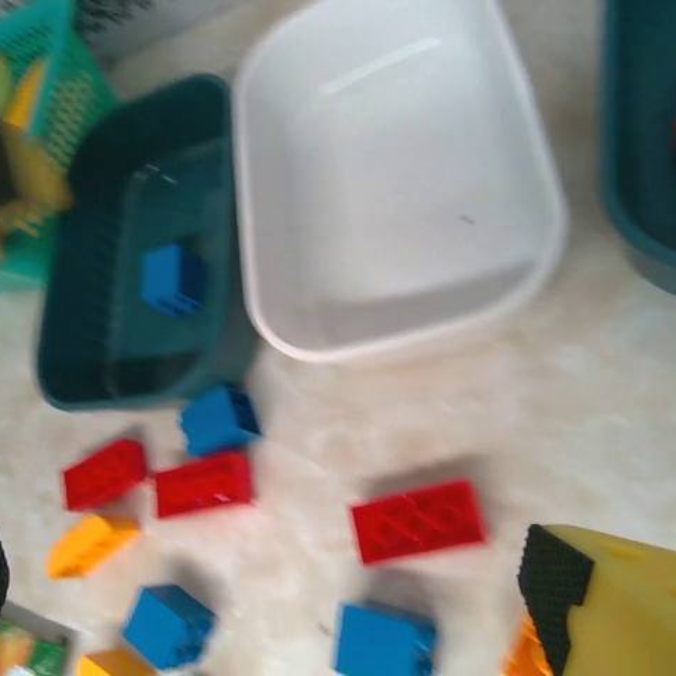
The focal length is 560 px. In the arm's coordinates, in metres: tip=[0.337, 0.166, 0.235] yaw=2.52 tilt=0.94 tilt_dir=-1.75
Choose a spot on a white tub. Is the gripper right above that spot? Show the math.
White tub: pixel (396, 169)
Spot straight below the gripper: (492, 552)
Gap right in the image ~ -0.024 m
Gap up in the image ~ 0.236 m
Image right, in the arm's axes = (cos(yaw), sin(yaw)) = (cos(2.52), sin(2.52)) = (-0.813, 0.582)
Image up, in the arm's axes = (-sin(yaw), cos(yaw)) = (-0.582, -0.813)
Move = gap right * image right + gap up * image up = -0.024 * (-0.813, 0.582) + 0.236 * (-0.582, -0.813) = (-0.118, -0.206) m
New position = tip + move = (0.337, 0.166) + (-0.118, -0.206) = (0.219, -0.040) m
Length of the move = sqrt((-0.118)**2 + (-0.206)**2) = 0.237 m
Lined up (within 0.02 m)? 0.237 >= 0.02, so no
